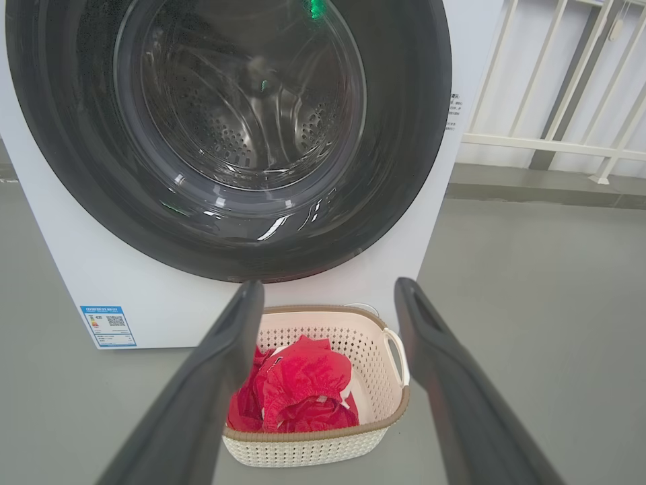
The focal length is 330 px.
**depth of the surface at <324, 322>
(Unit: m) Reply in plain English.**
0.615 m or so.

**how far between the surface at <324, 322> and the surface at <572, 129>
(Unit: m) Reply in plain English.**
Estimated: 1.410 m.

**Estimate depth: the surface at <320, 246>. (Unit: m) Reply in plain English.**
Estimated at 0.517 m.

**How far away does the surface at <532, 21> sit from the point where this was shot? (Unit: m) Reply in plain English.**
Estimated at 1.127 m.

**Tell me the distance from the viewpoint to the surface at <524, 28>. (Unit: m) Reply in plain English.**
Roughly 1.137 m.

